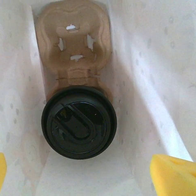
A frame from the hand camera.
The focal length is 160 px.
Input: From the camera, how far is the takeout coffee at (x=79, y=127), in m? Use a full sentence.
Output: The distance between the lens and the takeout coffee at (x=79, y=127) is 0.175 m.
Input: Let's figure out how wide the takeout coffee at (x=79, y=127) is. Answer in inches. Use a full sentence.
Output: The breadth of the takeout coffee at (x=79, y=127) is about 3.2 in.
